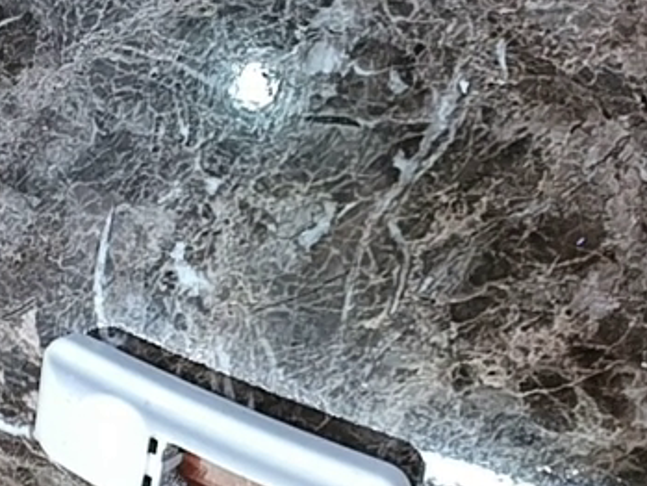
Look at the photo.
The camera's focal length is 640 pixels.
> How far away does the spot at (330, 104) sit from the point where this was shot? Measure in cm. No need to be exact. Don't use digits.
Eighteen centimetres.
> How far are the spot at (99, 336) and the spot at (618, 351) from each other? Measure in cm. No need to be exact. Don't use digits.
Seventeen centimetres.
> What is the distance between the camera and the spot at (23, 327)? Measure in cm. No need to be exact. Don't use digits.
Twenty-three centimetres.
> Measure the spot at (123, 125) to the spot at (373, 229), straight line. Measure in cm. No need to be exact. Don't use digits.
Ten centimetres.
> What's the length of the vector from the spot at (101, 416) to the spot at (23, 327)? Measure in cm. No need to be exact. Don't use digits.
Six centimetres.
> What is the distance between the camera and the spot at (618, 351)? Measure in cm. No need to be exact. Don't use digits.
Sixteen centimetres.
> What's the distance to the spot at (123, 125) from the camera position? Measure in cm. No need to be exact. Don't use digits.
Twenty-one centimetres.
